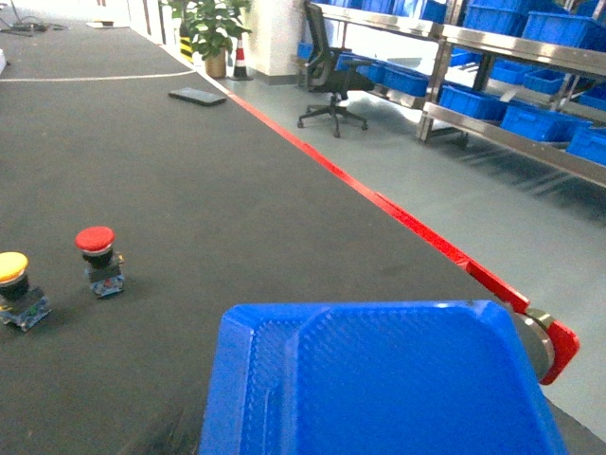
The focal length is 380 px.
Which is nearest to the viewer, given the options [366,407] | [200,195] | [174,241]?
[366,407]

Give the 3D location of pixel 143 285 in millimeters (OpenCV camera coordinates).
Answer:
(-204, 59, 466)

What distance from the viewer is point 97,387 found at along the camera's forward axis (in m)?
0.354

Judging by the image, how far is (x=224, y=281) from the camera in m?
0.488

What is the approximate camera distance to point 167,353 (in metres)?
0.392

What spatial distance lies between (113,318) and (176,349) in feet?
0.281

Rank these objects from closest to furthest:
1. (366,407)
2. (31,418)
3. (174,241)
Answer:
(366,407), (31,418), (174,241)

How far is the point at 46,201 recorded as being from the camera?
610 mm

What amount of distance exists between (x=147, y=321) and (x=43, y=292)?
0.360 feet

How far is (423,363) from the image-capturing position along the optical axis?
72mm

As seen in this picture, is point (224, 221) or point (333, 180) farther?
point (333, 180)

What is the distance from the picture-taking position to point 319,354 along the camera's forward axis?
0.071 meters

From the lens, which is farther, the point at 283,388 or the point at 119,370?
the point at 119,370

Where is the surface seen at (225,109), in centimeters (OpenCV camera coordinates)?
(-23.6, -35.6, 106.2)

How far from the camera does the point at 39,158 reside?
0.730 metres

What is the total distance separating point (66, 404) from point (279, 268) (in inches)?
10.74

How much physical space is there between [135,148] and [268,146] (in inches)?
11.14

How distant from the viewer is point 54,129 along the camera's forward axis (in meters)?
0.856

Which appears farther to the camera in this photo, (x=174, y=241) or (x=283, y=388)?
(x=174, y=241)

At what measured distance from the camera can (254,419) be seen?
0.065 m

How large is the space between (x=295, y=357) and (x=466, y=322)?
3.6 cm

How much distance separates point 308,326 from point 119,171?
0.751 m

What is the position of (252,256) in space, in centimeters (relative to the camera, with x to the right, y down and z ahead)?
(-8.2, 2.7, 53.6)
